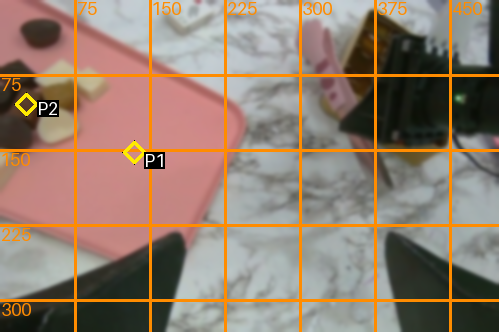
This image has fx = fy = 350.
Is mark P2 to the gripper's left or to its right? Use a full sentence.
In the photo, mark P2 is found to the left of the gripper.
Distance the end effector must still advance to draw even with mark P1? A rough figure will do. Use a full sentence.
The approach-axis offset between the TCP and mark P1 is 189 millimeters.
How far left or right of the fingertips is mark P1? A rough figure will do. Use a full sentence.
With respect to the gripper tips, the lateral displacement of mark P1 is 167 millimeters to the left.
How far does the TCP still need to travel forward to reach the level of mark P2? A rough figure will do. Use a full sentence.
The forward distance from the fingertips along the gripper's pointing direction to mark P2 is 196 millimeters.
